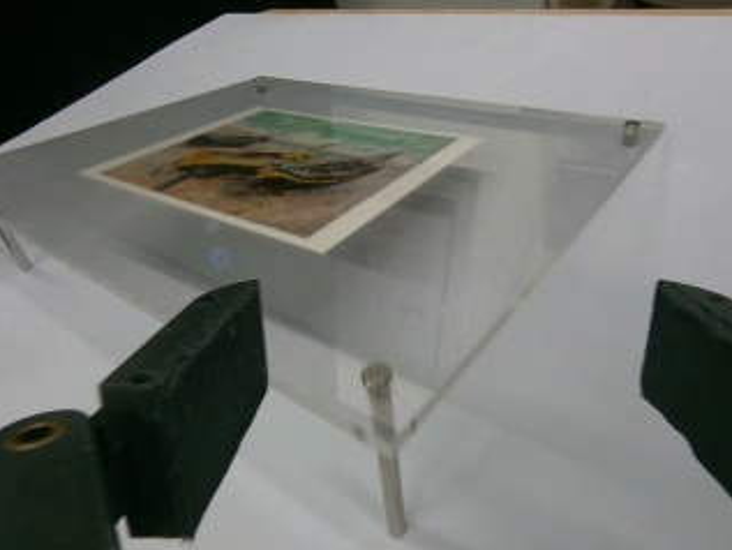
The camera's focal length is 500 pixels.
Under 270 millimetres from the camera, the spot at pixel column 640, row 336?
yes
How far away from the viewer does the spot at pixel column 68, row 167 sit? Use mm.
Looks like 301 millimetres.
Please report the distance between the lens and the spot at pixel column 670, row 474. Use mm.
Estimated at 147 millimetres.
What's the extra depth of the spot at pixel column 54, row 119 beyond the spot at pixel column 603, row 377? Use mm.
Looks like 359 millimetres.
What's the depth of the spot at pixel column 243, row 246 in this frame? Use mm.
The depth is 205 millimetres.
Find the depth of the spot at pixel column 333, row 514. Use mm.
170 millimetres or so.
